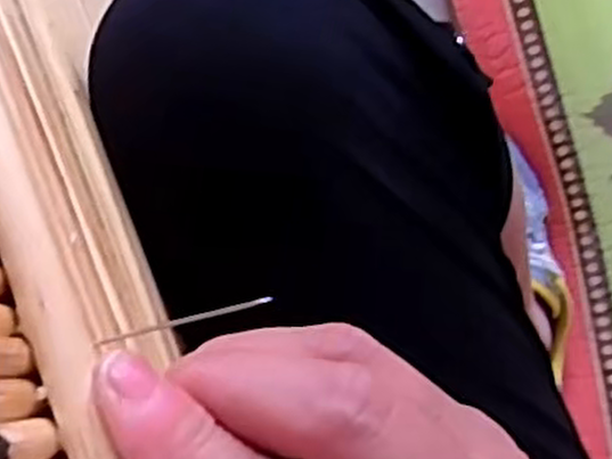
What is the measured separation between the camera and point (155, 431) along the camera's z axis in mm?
158

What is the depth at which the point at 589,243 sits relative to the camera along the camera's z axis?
2.098 feet

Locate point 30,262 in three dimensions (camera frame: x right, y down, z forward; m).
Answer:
(-0.048, 0.005, 0.164)

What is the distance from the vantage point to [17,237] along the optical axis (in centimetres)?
16.4

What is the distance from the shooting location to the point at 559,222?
654mm

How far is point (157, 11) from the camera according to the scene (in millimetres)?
291

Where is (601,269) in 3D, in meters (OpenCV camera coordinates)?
(0.220, 0.030, 0.633)

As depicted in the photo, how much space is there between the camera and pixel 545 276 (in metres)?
0.60

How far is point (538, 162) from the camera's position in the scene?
66.1cm

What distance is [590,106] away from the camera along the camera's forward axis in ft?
2.09

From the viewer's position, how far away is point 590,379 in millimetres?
627

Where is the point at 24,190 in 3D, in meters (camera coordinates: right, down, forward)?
(-0.050, -0.007, 0.167)
